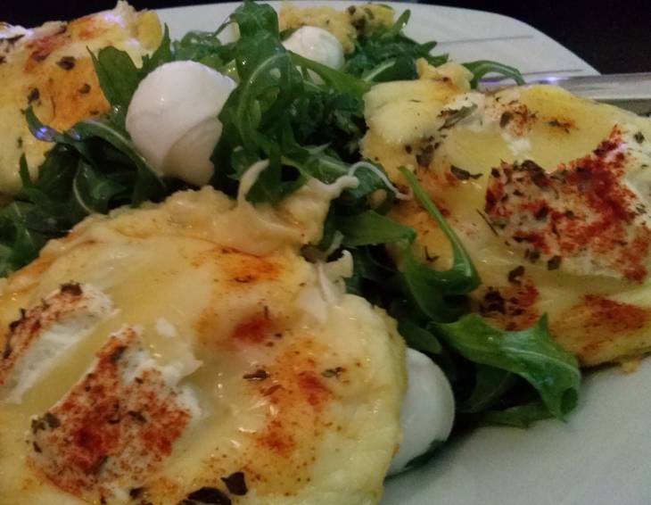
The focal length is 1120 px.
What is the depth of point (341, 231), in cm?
27.5
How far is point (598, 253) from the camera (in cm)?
26.4
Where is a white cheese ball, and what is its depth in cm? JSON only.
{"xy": [423, 409], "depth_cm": 25.6}
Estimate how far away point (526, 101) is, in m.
0.286
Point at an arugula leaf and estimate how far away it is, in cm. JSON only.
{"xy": [520, 357], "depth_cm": 26.0}
